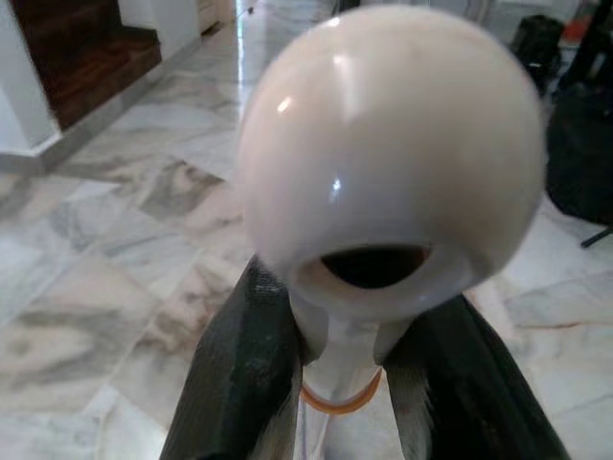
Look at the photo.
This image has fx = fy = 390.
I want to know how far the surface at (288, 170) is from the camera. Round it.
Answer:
0.06 meters.
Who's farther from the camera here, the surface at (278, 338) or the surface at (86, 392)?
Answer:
The surface at (86, 392).
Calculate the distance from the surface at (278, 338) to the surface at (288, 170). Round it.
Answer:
0.03 meters.
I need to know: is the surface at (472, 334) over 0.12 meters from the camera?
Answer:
No.
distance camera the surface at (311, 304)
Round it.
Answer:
0.06 meters.
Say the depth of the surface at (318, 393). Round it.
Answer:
0.10 meters.
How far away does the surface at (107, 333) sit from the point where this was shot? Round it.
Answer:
0.94 meters.
